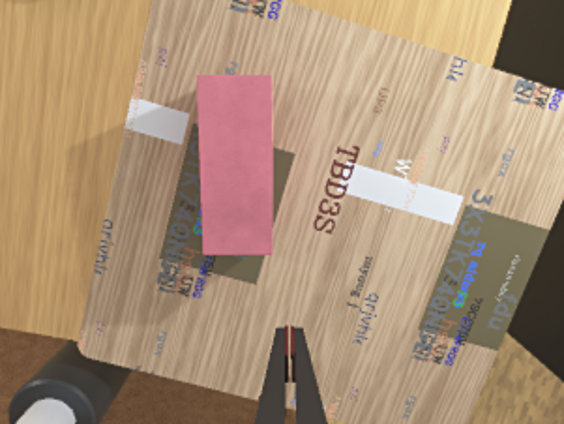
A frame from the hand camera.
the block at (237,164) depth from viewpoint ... 33.7 centimeters
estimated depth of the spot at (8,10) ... 37.4 centimeters
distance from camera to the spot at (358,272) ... 42.4 centimeters
